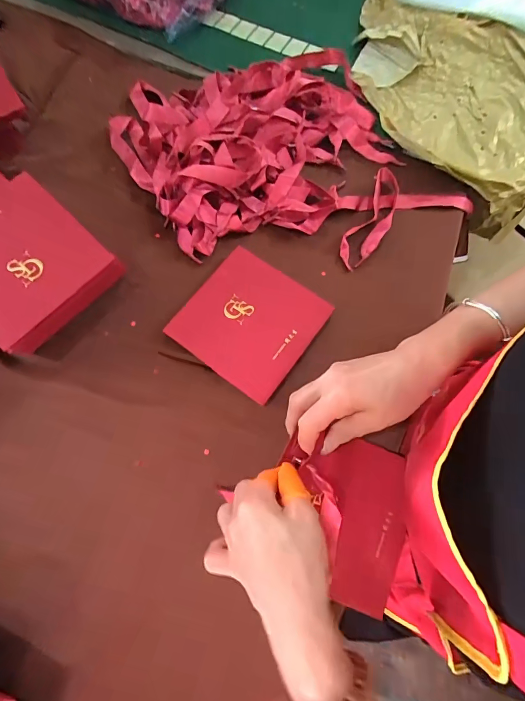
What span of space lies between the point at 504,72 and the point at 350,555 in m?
0.689

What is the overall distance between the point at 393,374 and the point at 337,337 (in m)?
0.170

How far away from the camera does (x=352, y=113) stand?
479 mm

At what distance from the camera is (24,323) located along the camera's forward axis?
1.140ft

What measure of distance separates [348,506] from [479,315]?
205mm

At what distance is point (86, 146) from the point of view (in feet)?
1.648

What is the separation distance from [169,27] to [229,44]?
3.73 inches

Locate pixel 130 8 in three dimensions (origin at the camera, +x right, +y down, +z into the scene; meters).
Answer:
(-0.206, -0.533, 0.550)

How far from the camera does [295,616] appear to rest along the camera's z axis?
0.203 meters

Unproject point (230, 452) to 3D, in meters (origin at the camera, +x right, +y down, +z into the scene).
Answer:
(-0.033, 0.103, 0.357)

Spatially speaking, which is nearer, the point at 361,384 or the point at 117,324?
the point at 361,384

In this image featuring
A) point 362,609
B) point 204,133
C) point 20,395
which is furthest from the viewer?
point 204,133

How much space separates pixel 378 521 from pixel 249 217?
0.373 meters

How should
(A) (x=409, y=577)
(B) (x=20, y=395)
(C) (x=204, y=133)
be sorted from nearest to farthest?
(A) (x=409, y=577), (B) (x=20, y=395), (C) (x=204, y=133)

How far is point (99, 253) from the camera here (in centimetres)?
36.9

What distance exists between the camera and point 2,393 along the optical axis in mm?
381

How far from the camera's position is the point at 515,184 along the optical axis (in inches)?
18.67

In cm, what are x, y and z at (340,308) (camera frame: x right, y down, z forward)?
(9.5, -5.1, 43.0)

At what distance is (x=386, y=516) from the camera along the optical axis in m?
0.329

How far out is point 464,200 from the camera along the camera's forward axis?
463 millimetres

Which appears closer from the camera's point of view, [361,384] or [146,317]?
[361,384]

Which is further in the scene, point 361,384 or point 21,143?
point 21,143

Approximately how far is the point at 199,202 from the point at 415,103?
0.354m
